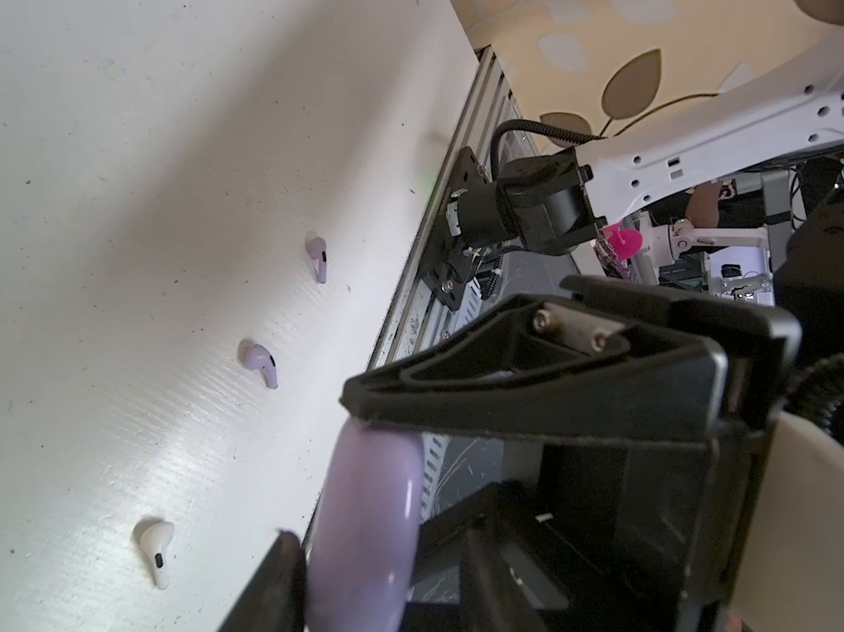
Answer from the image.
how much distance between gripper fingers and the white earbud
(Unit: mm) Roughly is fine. about 185 millimetres
